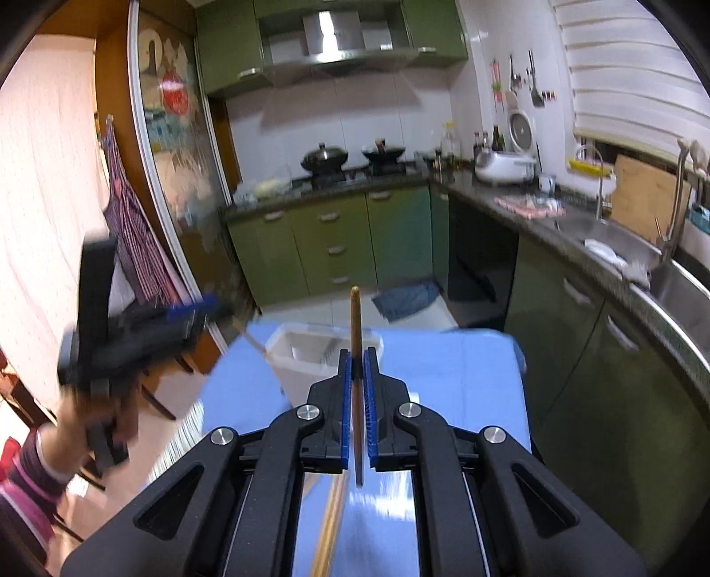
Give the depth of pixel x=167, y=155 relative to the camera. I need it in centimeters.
Roughly 94.7cm.
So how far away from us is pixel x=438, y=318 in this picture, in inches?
I'd say 65.3in.
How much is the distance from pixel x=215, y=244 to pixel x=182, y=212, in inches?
Close to 13.6in.
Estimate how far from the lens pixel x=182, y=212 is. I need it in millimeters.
Roughly 1100mm.
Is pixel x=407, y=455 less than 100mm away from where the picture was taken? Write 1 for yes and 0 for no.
1
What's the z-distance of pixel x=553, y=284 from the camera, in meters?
That's 0.641m.
